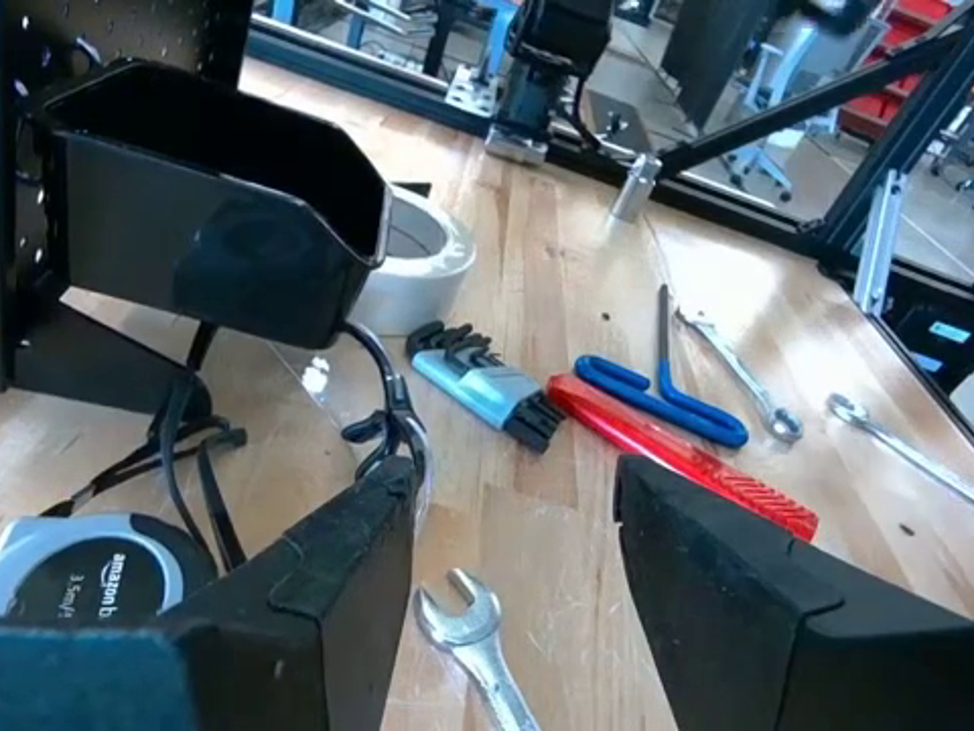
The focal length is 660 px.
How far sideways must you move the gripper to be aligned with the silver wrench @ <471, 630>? It comes to 0.8 centimetres to the left.
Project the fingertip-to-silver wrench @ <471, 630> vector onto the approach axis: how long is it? Around 7.9 centimetres forward.
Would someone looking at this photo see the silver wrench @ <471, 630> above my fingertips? No.
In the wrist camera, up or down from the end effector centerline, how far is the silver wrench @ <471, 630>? Move 10.0 centimetres down.
